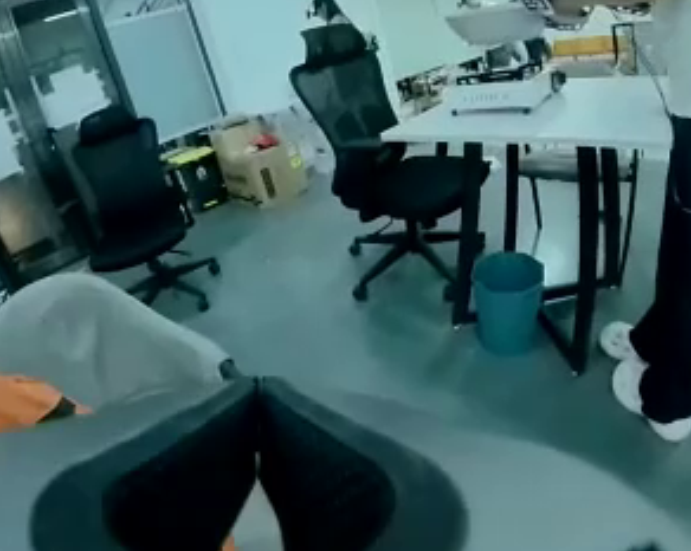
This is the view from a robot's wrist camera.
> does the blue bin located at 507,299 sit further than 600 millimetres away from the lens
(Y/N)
Y
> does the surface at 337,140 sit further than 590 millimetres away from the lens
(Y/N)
Y
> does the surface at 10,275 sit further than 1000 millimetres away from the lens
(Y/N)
Y
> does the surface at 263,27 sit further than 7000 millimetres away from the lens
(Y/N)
N
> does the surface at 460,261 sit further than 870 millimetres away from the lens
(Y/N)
Y
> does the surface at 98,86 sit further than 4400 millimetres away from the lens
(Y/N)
N
